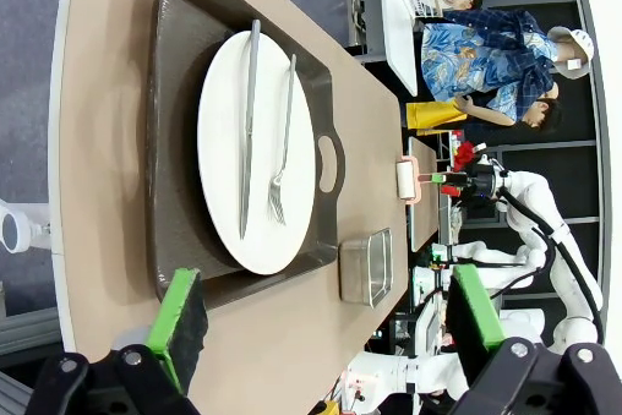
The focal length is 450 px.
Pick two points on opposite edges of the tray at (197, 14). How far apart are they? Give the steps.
Real size ≈ 28.6 cm
Edges: (243, 297), (248, 4)
Size in the image = √((248 − 243)² + (297 − 4)²) = 293 px
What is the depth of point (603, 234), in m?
3.873
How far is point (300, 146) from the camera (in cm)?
55.6
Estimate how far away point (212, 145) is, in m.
0.385
